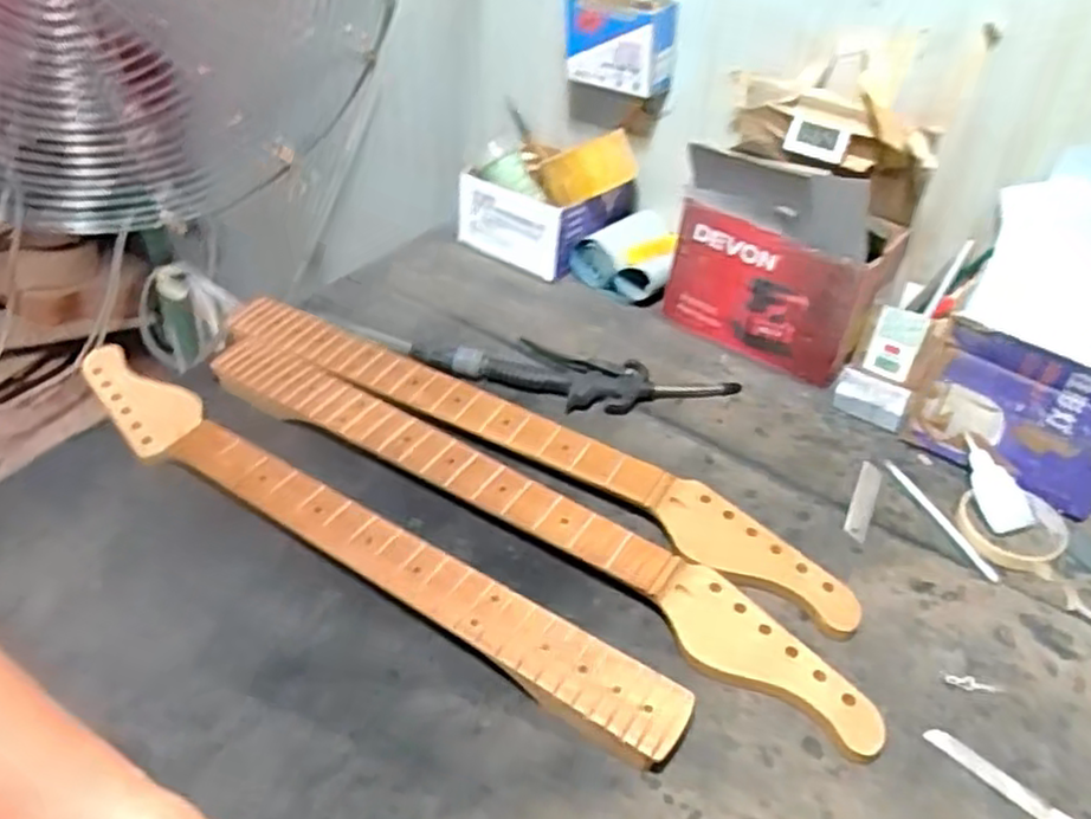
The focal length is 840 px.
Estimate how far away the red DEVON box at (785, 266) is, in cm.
85.0
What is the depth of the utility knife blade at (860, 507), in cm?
74.8
